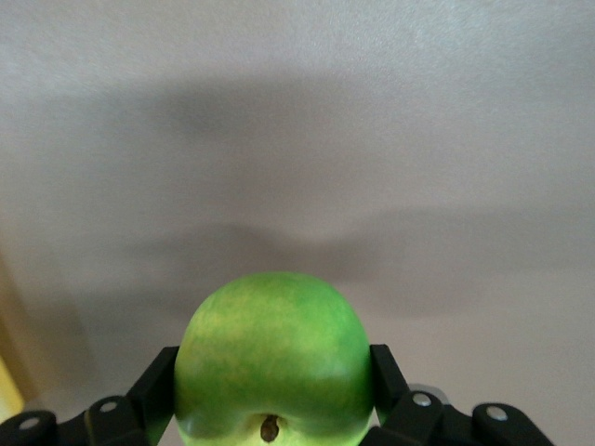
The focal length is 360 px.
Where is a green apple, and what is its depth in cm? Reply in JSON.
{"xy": [273, 372], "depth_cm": 12.1}
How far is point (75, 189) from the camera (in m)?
0.231
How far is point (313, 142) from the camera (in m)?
0.209
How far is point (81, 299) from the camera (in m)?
0.268
